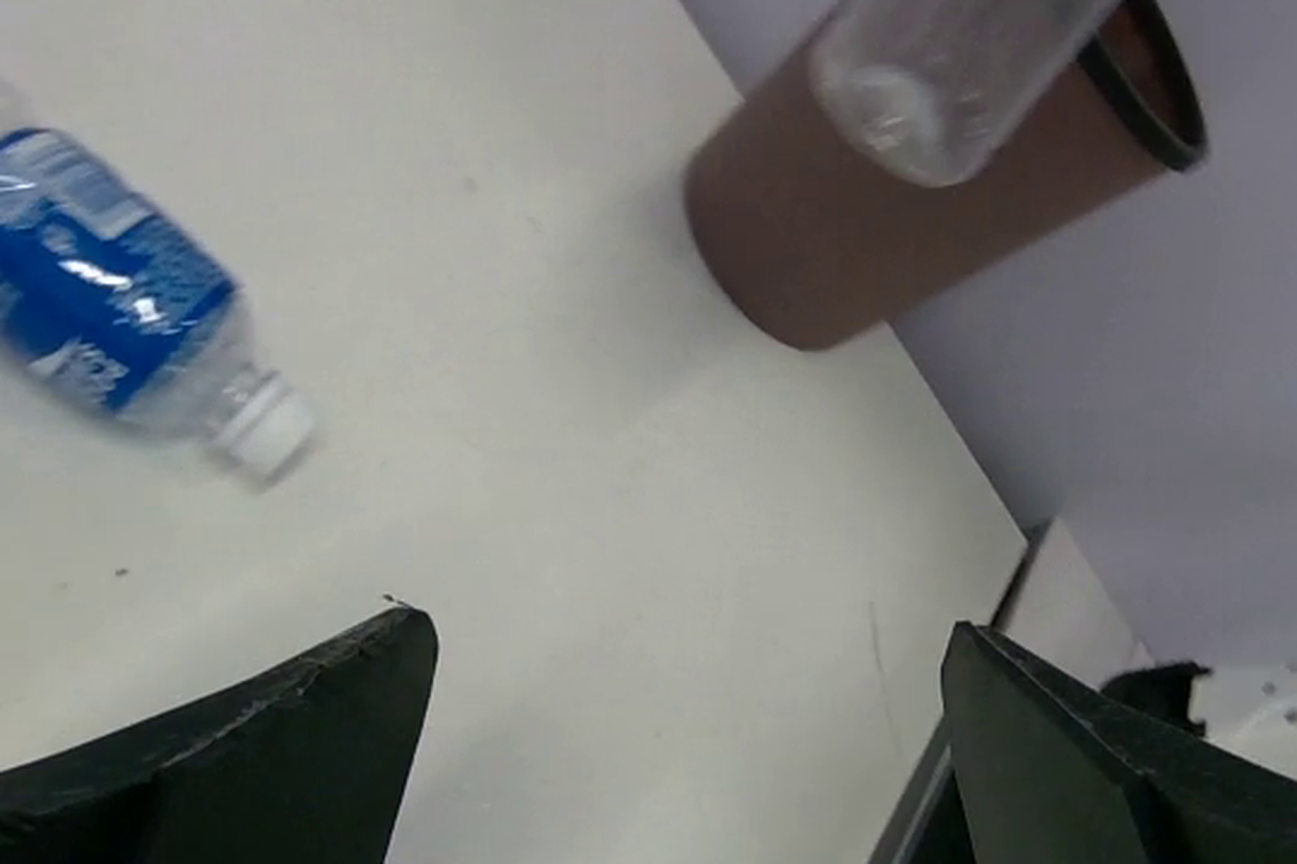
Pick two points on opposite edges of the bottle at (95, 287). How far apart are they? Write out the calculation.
Real span ≈ 6.3 cm
Edges: (27, 371), (158, 210)
Span in pixels = √((158 − 27)² + (371 − 210)²) = 208 px
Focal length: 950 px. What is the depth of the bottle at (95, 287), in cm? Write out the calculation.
Distance = focal length × real span ÷ span in pixels = 950 × 6.3 ÷ 208 = 28.8 cm
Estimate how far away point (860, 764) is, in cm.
52.0
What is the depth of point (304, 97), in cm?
41.9
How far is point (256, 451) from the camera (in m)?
0.315
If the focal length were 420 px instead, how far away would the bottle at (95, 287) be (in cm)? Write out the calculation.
Distance = focal length × real span ÷ span in pixels = 420 × 6.3 ÷ 208 = 12.7 cm
